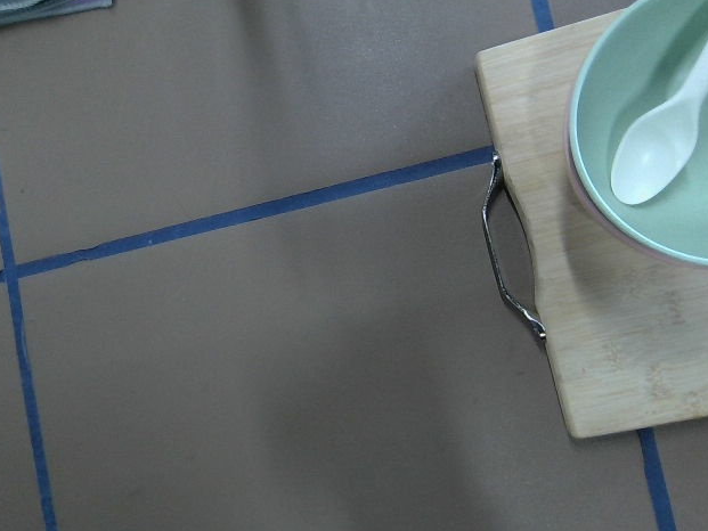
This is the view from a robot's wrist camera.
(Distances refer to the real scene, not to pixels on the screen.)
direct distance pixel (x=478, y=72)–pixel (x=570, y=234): 11.4 cm
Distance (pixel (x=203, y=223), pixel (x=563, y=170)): 23.5 cm
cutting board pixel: (x=607, y=337)
